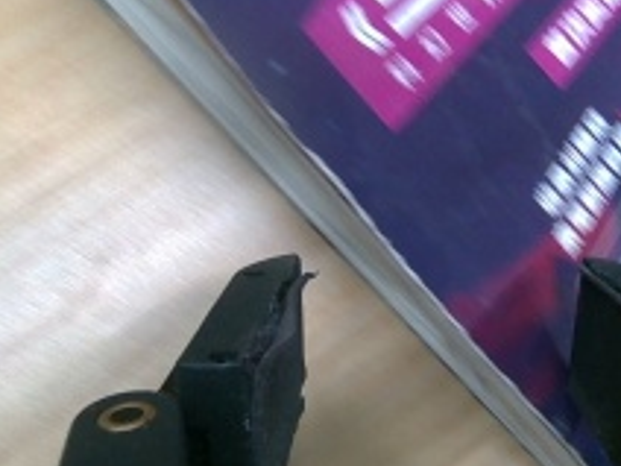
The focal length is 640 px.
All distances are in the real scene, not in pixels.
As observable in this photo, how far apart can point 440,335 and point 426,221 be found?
0.072 ft

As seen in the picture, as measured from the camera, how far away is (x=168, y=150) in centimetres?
13.0

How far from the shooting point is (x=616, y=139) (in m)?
0.12

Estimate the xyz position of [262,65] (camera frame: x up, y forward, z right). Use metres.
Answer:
(0.032, 0.124, -0.009)

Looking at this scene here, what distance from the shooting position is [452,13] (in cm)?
12.9

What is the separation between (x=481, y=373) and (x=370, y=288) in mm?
27

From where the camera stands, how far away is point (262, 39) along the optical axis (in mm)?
125

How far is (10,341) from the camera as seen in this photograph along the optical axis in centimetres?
11.9

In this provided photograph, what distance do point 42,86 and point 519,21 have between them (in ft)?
0.32

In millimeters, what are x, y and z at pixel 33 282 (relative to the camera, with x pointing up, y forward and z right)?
(-9, 122, -51)

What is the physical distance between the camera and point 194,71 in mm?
134

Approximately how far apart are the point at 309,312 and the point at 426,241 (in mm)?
26

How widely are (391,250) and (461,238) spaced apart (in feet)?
0.04

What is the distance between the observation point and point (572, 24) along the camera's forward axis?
0.13 m

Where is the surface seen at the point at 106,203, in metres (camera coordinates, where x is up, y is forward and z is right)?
(0.005, 0.127, -0.039)

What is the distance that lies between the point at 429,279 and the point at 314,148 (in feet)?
0.11

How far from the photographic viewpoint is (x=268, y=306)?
0.08m

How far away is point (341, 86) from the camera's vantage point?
124mm
